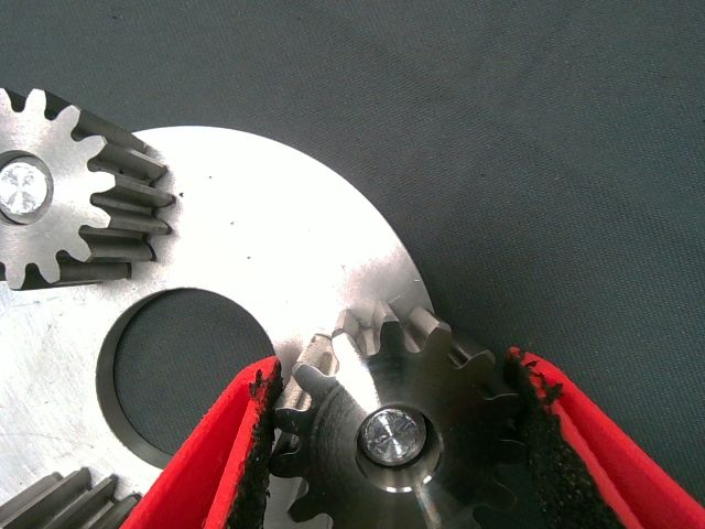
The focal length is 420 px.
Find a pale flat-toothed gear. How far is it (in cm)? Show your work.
Pixel: (79, 198)
Edge pixels: (86, 111), (86, 282)
Span in the image = 282 - 111 = 171 px
True span ≈ 3.8 cm
Depth = focal length · true span / span in the image = 420 · 3.8 / 171 = 9.3 cm
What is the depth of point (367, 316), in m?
0.11
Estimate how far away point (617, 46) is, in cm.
12.2
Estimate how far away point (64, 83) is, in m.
0.12
